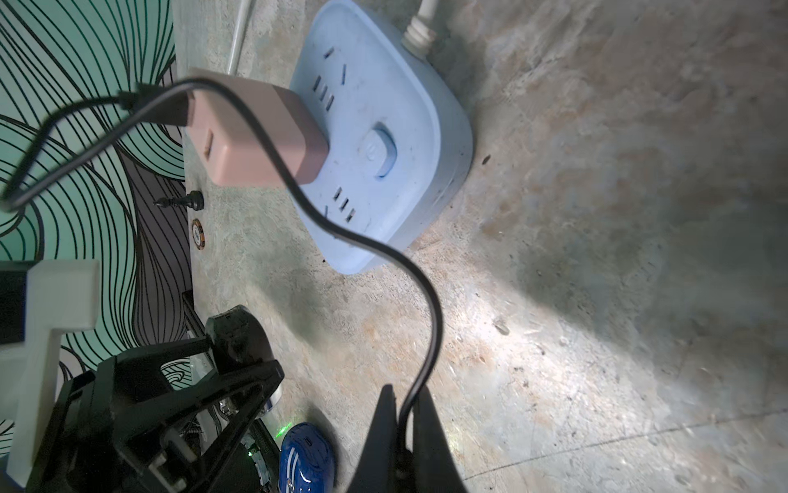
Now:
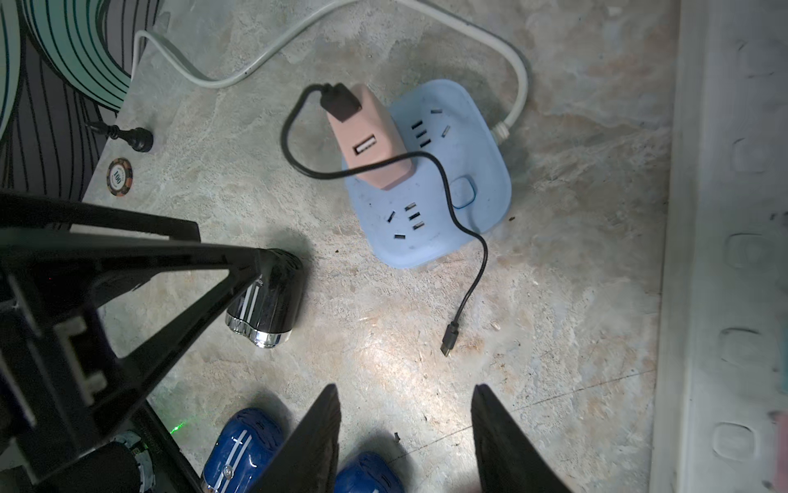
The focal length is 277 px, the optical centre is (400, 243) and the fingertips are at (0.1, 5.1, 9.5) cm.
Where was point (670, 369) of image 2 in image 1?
out of view
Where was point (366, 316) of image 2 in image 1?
[363, 328]
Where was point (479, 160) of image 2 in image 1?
[387, 95]
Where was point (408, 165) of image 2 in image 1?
[301, 143]
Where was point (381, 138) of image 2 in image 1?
[217, 130]
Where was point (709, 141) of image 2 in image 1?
out of view
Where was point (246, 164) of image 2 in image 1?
[248, 195]
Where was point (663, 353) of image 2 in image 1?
out of view
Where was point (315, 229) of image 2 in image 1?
[304, 242]
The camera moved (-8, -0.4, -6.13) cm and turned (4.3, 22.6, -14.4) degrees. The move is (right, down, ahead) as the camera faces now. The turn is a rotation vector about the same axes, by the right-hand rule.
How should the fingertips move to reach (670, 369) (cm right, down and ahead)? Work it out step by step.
Same point in image 1: out of view, so can't triangulate
Estimated depth ≈ 14.4 cm
Right of the camera ≈ 14.1 cm
Down from the camera ≈ 6.1 cm
From the fingertips = (right, down, depth) − fingertips = (14.1, 6.1, 14.4) − (0.1, 5.1, 9.5) = (14.0, 1.0, 4.9) cm
Between the fingers? no
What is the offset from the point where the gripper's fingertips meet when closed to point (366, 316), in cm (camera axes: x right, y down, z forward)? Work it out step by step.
Same point in image 1: (363, 328)
Lens distortion: small
With the camera's turn undone = (363, 328) rotated by (-4.3, -22.6, 14.4) degrees = (208, 338)
Disparity in x = 208 − 366 = -158 px
Pixels from centre = 208 − 400 = -192 px
Depth = (focal length × move right − pixels from centre × move ahead) ÷ disparity = (277 × (-8) − (-192) × (-6.13)) ÷ (-158) = (-2216 − 1176.96) ÷ (-158) = -3392.96 ÷ (-158) = 21.5 cm
Right of the camera ≈ -2.6 cm
Down from the camera ≈ 5.3 cm
From the fingertips = (right, down, depth) − fingertips = (-2.6, 5.3, 21.5) − (0.1, 5.1, 9.5) = (-2.7, 0.2, 12.0) cm
Between the fingers? no
